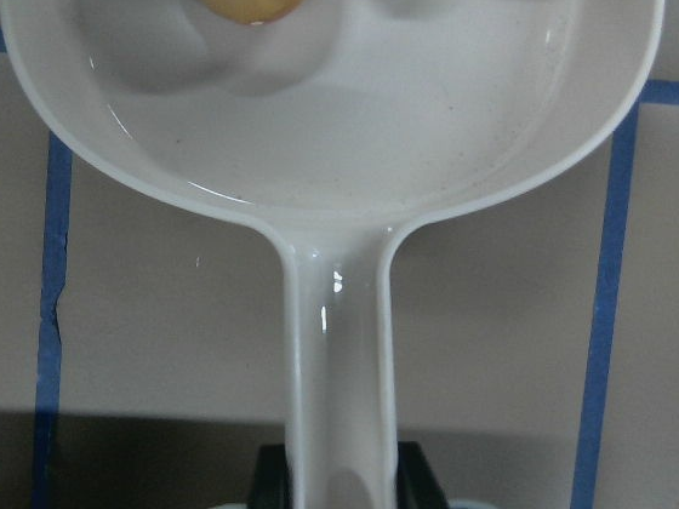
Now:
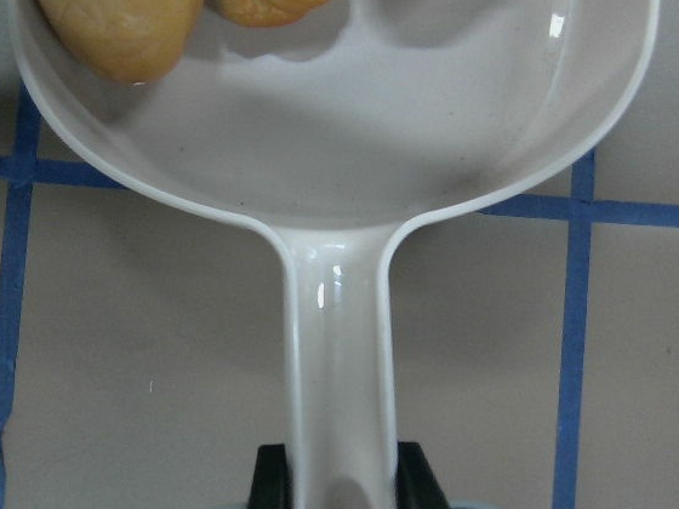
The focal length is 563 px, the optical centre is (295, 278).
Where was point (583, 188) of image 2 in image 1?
hidden
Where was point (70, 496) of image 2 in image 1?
[123, 364]
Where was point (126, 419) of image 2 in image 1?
[174, 294]
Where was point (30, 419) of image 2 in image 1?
[83, 292]
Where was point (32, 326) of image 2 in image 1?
[81, 202]
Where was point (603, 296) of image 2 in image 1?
[648, 178]
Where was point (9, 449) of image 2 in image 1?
[63, 319]
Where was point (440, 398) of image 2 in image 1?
[479, 278]
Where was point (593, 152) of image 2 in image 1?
hidden
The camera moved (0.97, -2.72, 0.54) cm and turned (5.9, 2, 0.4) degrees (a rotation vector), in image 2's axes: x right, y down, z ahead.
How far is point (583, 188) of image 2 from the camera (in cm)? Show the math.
Match in image 1: hidden, so can't triangulate
Depth by eye ~ 25.2 cm
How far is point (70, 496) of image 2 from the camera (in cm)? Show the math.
Match in image 1: (123, 364)
Lens distortion: small
Without the rotation = (123, 364) rotated by (-5.9, -2, -0.4) degrees = (98, 427)
Disparity in y = 427 - 496 = -69 px
Pixels from centre = 427 - 278 = 149 px
Depth = (focal length * move down - pixels from centre * move ahead) / disparity = (563 * (-2.72) - 149 * 0.54) / (-69) = (-1531.36 - 80.46) / (-69) = -1611.82 / (-69) = 23.4 cm
